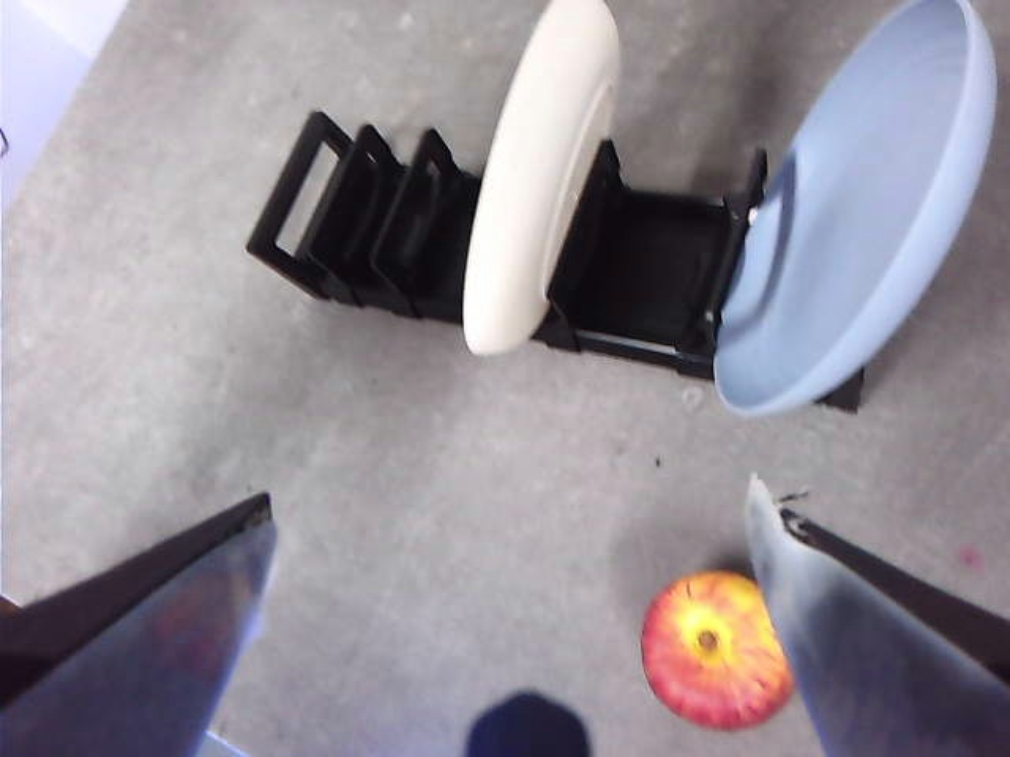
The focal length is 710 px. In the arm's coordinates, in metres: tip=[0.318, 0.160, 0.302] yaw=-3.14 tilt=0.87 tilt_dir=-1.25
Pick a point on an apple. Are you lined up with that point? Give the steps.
Apple: pixel (714, 650)
Spot straight below the gripper: (686, 635)
Gap right in the image ≈ 0.012 m
Gap up in the image ≈ -0.006 m
Image right, in the arm's axes = (cos(yaw), sin(yaw)) = (cos(-3.14), sin(-3.14)) = (-1.000, -0.002)
Image up, in the arm's axes = (-sin(yaw), cos(yaw)) = (0.002, -1.000)
Move = gap right * image right + gap up * image up = 0.012 * (-1.000, -0.002) + (-0.006) * (0.002, -1.000) = (-0.012, 0.006) m
Target = tip + move = (0.318, 0.160) + (-0.012, 0.006) = (0.306, 0.166) m
Length of the move = sqrt((-0.012)^2 + 0.006^2) = 0.013 m
Lined up (within 0.02 m)? 0.013 < 0.02, so yes
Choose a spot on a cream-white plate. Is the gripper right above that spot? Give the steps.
Cream-white plate: pixel (540, 175)
Spot straight below the gripper: (686, 635)
Gap right in the image ≈ -0.029 m
Gap up in the image ≈ 0.176 m
Image right, in the arm's axes = (cos(yaw), sin(yaw)) = (cos(-3.14), sin(-3.14)) = (-1.000, -0.002)
Image up, in the arm's axes = (-sin(yaw), cos(yaw)) = (0.002, -1.000)
Move = gap right * image right + gap up * image up = -0.029 * (-1.000, -0.002) + 0.176 * (0.002, -1.000) = (0.029, -0.176) m
Target = tip + move = (0.318, 0.160) + (0.029, -0.176) = (0.347, -0.016) m
Length of the move = sqrt(0.029^2 + (-0.176)^2) = 0.178 m
Lined up (within 0.02 m)? 0.178 >= 0.02, so no
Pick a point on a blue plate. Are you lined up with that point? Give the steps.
Blue plate: pixel (860, 207)
Spot straight below the gripper: (686, 635)
Gap right in the image ≈ 0.104 m
Gap up in the image ≈ 0.191 m
Image right, in the arm's axes = (cos(yaw), sin(yaw)) = (cos(-3.14), sin(-3.14)) = (-1.000, -0.002)
Image up, in the arm's axes = (-sin(yaw), cos(yaw)) = (0.002, -1.000)
Move = gap right * image right + gap up * image up = 0.104 * (-1.000, -0.002) + 0.191 * (0.002, -1.000) = (-0.104, -0.191) m
Target = tip + move = (0.318, 0.160) + (-0.104, -0.191) = (0.214, -0.031) m
Length of the move = sqrt((-0.104)^2 + (-0.191)^2) = 0.217 m
Lined up (within 0.02 m)? 0.217 >= 0.02, so no
